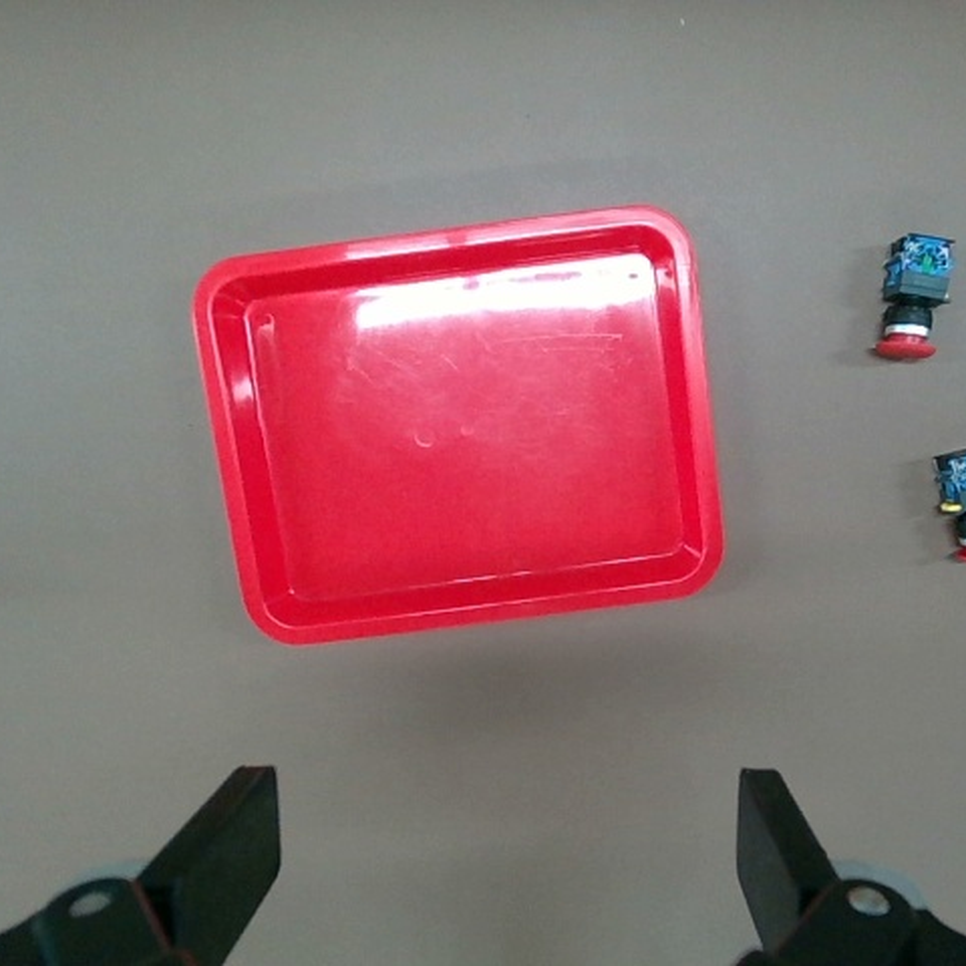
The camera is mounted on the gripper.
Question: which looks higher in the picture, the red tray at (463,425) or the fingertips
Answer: the red tray at (463,425)

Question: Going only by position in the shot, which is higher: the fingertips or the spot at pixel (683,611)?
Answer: the spot at pixel (683,611)

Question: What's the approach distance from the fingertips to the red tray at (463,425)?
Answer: 39 cm

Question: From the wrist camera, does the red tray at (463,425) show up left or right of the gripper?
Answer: left

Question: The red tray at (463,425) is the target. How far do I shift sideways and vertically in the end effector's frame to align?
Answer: left: 6 cm and up: 7 cm

